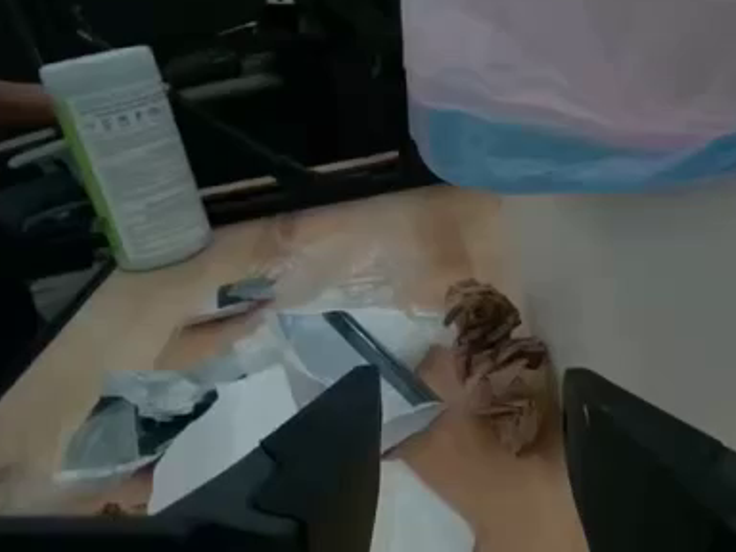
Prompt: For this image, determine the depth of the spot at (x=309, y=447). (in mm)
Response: around 75 millimetres

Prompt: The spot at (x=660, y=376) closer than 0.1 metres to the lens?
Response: no

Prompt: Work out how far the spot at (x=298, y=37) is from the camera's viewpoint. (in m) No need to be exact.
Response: around 0.50 metres

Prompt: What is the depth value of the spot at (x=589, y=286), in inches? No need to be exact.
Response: around 10 inches

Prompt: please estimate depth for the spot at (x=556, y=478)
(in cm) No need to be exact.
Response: around 32 centimetres

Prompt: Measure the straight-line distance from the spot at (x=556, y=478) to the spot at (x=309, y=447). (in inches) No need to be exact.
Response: around 11 inches

